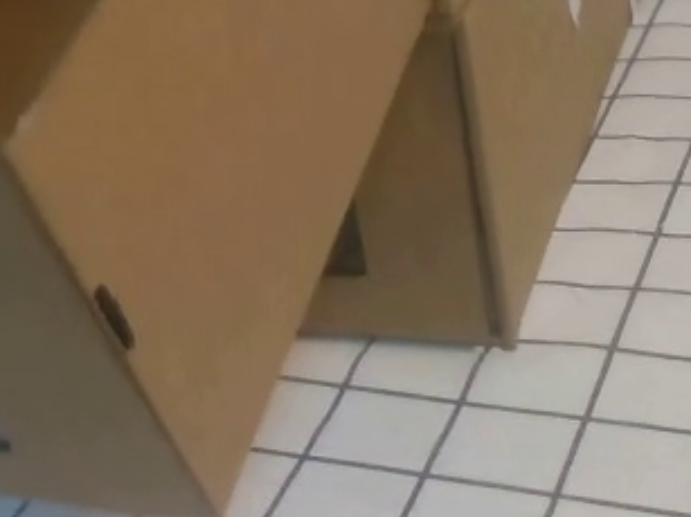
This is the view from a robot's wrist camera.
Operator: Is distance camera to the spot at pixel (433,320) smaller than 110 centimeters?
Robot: yes
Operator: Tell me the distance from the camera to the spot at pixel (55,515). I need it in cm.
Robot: 49.5 centimeters
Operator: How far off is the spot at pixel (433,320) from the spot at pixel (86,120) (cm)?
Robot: 27.8 centimeters
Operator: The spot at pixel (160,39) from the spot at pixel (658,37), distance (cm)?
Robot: 47.2 centimeters
